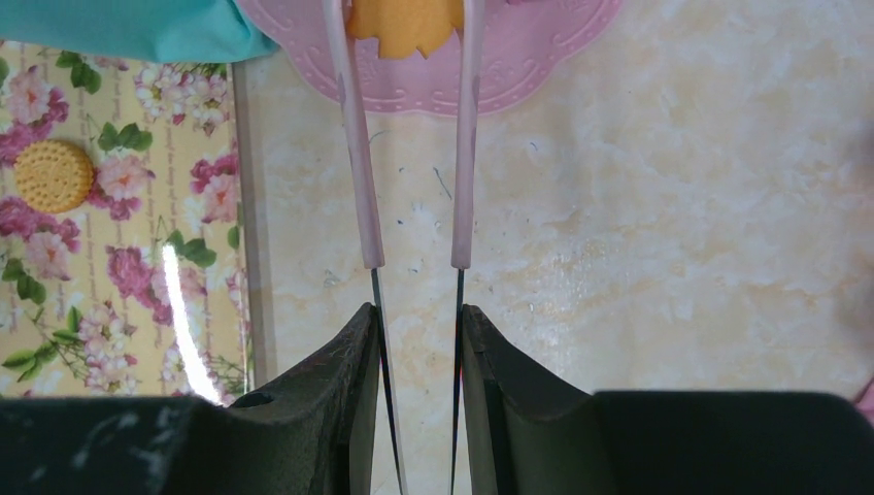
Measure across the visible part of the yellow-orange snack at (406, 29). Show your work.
Physical size: about 3.4 cm
Opposite edges: (347, 29), (454, 29)
Size in the image = 454 - 347 = 107 px
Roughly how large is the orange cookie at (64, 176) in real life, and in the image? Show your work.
Physical size: about 4.8 cm
Opposite edges: (15, 176), (93, 176)
Size in the image = 93 - 15 = 78 px
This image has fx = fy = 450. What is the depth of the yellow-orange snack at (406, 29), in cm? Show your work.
Depth = focal length * physical size / size in the image = 450 * 3.4 / 107 = 14.3 cm
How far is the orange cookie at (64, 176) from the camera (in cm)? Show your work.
Depth = focal length * physical size / size in the image = 450 * 4.8 / 78 = 27.7 cm
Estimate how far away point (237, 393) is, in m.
0.307
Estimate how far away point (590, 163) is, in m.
0.299
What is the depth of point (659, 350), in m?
0.305
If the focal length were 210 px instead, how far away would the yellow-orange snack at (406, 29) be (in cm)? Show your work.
Depth = focal length * physical size / size in the image = 210 * 3.4 / 107 = 6.7 cm
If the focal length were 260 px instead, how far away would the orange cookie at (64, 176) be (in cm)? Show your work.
Depth = focal length * physical size / size in the image = 260 * 4.8 / 78 = 16.0 cm
